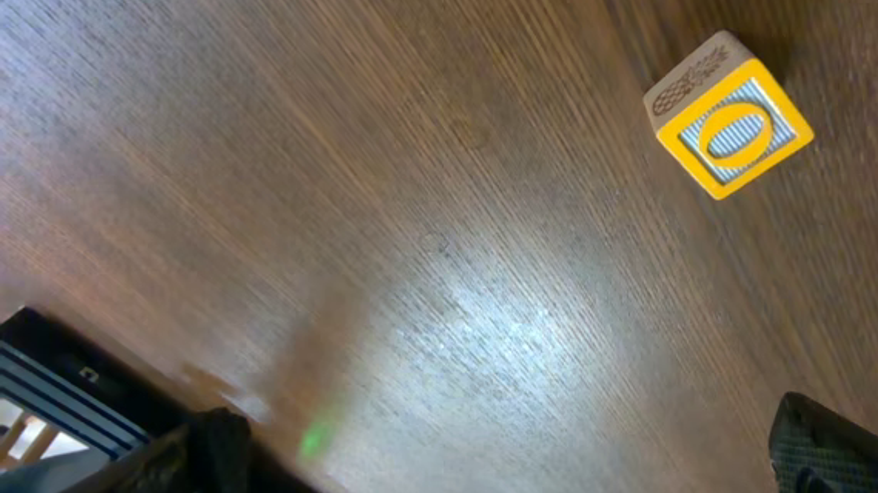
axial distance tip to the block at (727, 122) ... 0.064 m.
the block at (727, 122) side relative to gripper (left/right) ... Right.
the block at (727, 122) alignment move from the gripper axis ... 0.063 m to the right; 0.046 m up.
